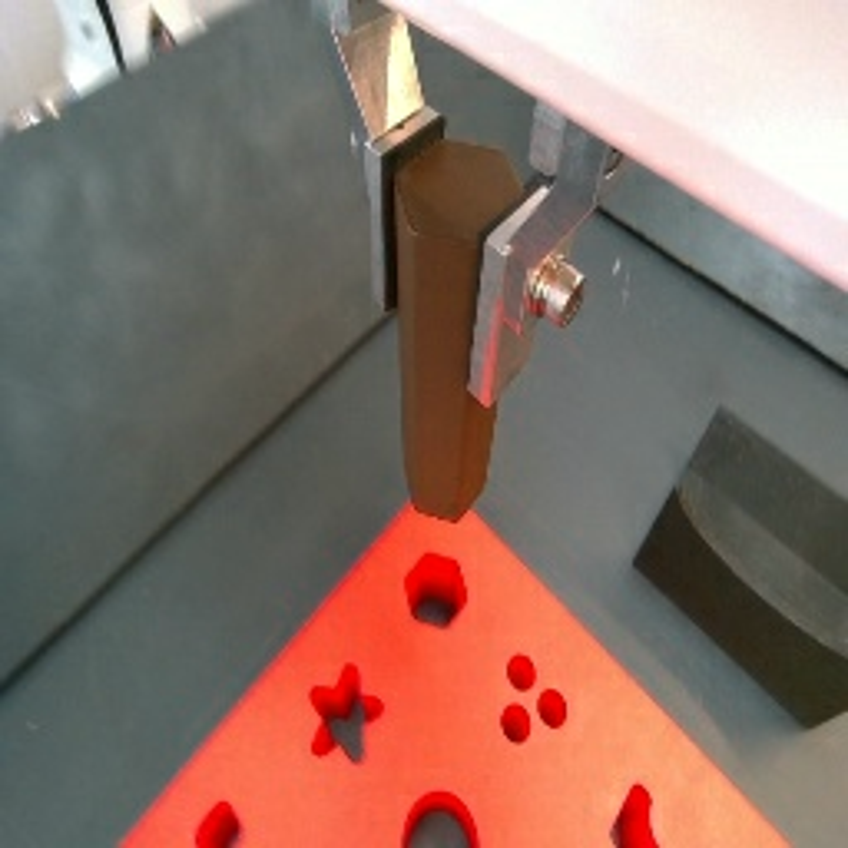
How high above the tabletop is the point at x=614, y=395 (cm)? About 0.0 cm
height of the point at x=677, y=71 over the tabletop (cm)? About 29.3 cm
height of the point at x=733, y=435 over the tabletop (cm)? About 3.1 cm
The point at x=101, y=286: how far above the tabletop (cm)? About 10.0 cm
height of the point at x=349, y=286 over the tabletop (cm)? About 3.2 cm
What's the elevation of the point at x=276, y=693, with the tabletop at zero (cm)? About 4.9 cm
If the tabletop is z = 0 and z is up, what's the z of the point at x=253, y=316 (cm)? About 5.1 cm
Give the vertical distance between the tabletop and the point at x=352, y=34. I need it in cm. About 27.2 cm
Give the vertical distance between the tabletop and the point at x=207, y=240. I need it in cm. About 9.0 cm
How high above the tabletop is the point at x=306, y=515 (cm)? About 0.0 cm
